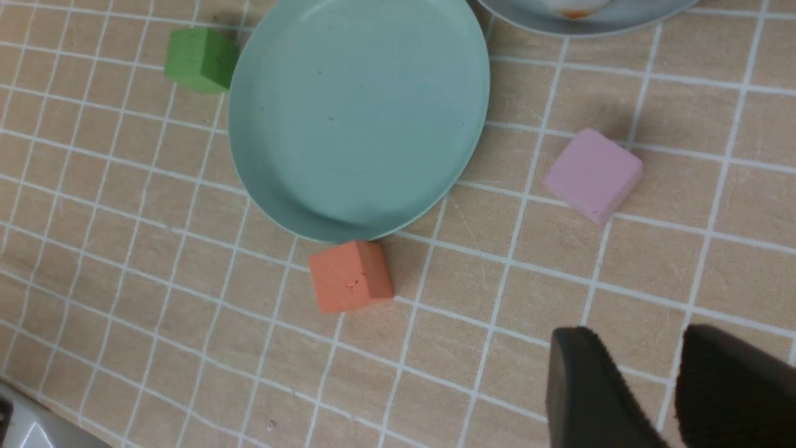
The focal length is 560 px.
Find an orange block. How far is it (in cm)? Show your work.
Pixel: (352, 282)
Opposite edges: (314, 287), (386, 266)
Apparent size = √((386 − 314)² + (287 − 266)²) = 75 px
Physical size ≈ 4.6 cm
Distance = focal length × physical size ÷ apparent size = 560 × 4.6 ÷ 75 = 34.3 cm
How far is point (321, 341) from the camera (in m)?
0.371
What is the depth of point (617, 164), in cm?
28.2
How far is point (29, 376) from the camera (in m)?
0.468
